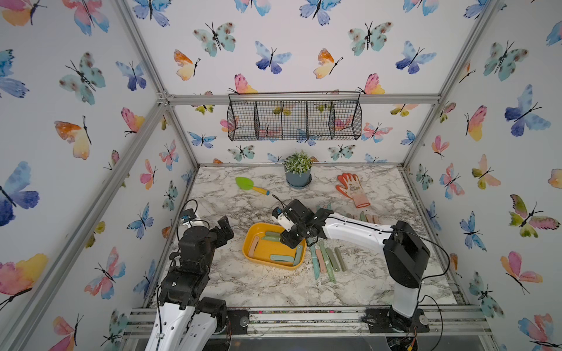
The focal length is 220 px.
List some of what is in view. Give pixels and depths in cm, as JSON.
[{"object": "potted green plant", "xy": [298, 166], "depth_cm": 101.0}, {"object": "aluminium front rail", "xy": [264, 322], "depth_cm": 76.5}, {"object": "red white garden glove", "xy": [351, 186], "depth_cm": 111.3}, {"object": "green yellow toy trowel", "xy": [245, 183], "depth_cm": 115.9}]
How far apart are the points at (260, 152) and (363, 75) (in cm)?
63.0
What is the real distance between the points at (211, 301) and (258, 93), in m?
0.81
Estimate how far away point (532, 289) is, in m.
0.61
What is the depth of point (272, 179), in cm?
116.4
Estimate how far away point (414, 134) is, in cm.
112.3
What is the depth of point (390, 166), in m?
1.23
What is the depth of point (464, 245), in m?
0.85
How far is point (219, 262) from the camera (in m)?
0.89
